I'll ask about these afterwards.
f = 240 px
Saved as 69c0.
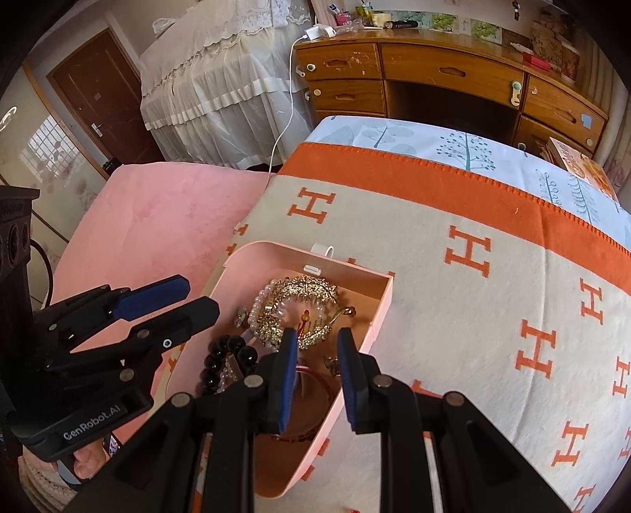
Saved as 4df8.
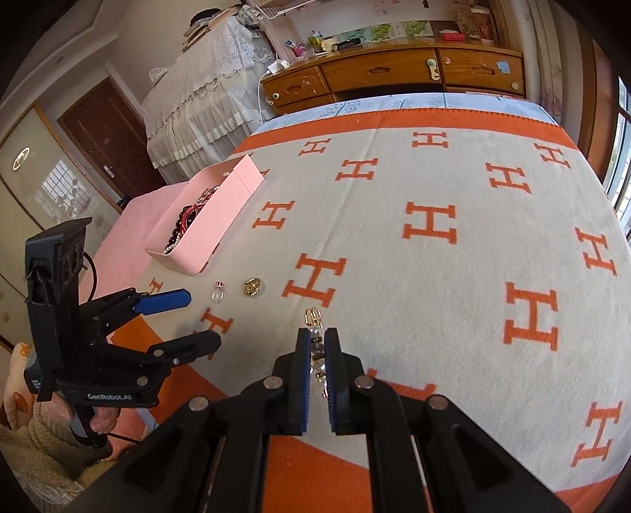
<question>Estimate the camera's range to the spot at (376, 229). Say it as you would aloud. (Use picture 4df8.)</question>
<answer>twenty centimetres</answer>
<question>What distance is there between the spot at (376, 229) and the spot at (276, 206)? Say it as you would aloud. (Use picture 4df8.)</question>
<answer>thirteen centimetres</answer>
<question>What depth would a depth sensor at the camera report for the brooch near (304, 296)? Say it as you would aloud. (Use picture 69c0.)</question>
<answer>twenty centimetres</answer>
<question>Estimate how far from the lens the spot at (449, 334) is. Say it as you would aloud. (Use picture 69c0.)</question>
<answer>seventeen centimetres</answer>
